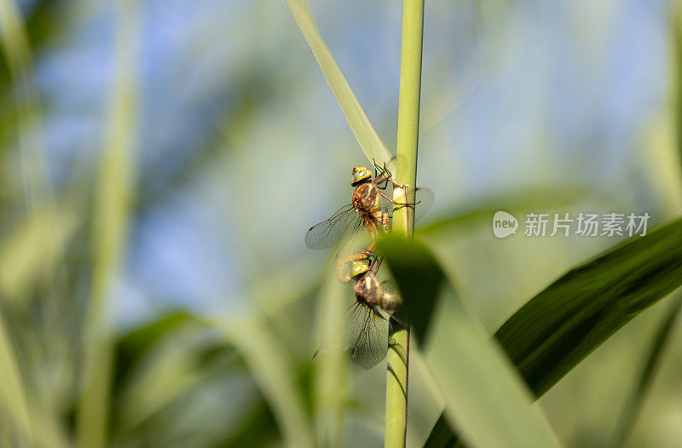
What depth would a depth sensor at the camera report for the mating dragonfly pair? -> ~32.8 cm
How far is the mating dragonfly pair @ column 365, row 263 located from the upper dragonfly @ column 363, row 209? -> ~3.5 cm
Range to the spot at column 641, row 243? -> ~22.9 cm
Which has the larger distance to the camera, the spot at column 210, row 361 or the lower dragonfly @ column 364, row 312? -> The spot at column 210, row 361
